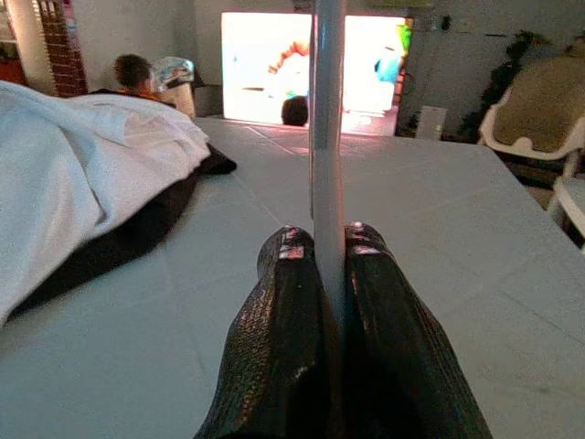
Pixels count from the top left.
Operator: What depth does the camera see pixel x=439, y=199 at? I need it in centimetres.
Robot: Estimated at 43.7cm.
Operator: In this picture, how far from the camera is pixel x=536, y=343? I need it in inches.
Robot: I'd say 9.0in.
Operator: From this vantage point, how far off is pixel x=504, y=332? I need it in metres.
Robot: Roughly 0.236m.
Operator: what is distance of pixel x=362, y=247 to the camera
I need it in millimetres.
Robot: About 80mm from the camera.
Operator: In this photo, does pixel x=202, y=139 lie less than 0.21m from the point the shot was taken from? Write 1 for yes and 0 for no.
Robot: 0
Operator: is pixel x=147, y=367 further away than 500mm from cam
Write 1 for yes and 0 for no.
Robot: 0
